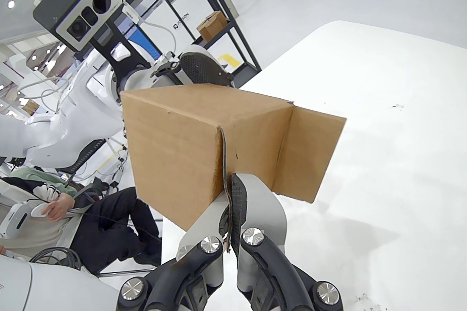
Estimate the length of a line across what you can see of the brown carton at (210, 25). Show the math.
Real span ≈ 16.0 cm
Endpoints: (201, 35), (223, 14)
Apparent span = sqrt((223 - 201)^2 + (35 - 14)^2) = 30 px
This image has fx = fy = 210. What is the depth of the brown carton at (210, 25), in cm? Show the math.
Depth = focal length * real span / apparent span = 210 * 16.0 / 30 = 112.0 cm
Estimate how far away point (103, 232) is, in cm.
91.5
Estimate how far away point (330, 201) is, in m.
0.262
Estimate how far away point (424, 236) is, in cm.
18.6
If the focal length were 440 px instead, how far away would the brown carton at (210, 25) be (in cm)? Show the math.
Depth = focal length * real span / apparent span = 440 * 16.0 / 30 = 234.7 cm
